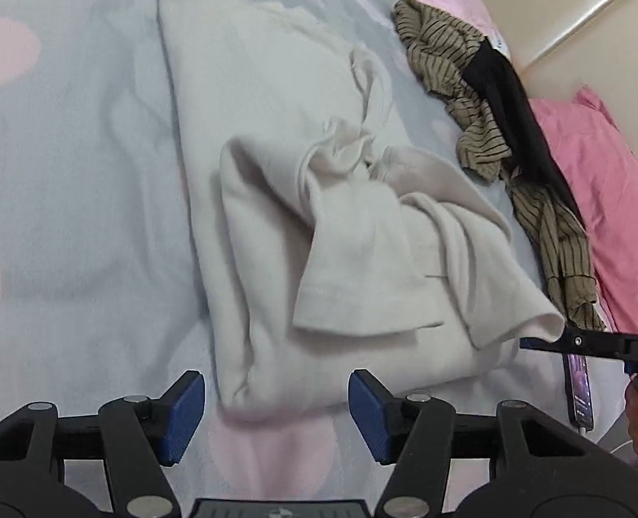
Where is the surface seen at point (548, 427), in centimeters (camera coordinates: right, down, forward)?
(5.2, 3.6, 8.2)

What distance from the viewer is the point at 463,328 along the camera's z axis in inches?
10.36

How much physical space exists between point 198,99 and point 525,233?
1.511 ft

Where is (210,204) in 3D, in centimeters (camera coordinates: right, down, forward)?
(-5.8, -3.0, 22.9)

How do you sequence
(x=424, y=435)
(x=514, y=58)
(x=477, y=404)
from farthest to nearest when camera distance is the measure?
(x=514, y=58)
(x=477, y=404)
(x=424, y=435)

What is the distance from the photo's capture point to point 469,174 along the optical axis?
0.505 m

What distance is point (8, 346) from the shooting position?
138 millimetres

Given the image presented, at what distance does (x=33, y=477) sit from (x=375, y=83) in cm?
45.8

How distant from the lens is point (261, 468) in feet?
0.586

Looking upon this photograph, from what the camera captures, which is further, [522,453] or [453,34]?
[453,34]

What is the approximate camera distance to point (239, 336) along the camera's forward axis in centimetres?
19.7

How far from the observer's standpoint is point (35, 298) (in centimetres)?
15.4

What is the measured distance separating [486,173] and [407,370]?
14.86 inches

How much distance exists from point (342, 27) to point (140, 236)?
444 millimetres

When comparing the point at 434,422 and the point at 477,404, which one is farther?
the point at 477,404

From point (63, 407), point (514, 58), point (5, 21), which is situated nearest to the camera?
point (63, 407)

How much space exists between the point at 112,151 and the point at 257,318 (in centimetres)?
12.0

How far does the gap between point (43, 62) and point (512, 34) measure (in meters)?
1.375

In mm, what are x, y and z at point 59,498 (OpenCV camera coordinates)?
(-40, 37, 52)

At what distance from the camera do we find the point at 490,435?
0.280 ft

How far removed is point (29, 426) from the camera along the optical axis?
0.246 feet

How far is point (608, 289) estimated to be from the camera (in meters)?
0.703

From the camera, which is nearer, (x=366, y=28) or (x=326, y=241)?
(x=326, y=241)
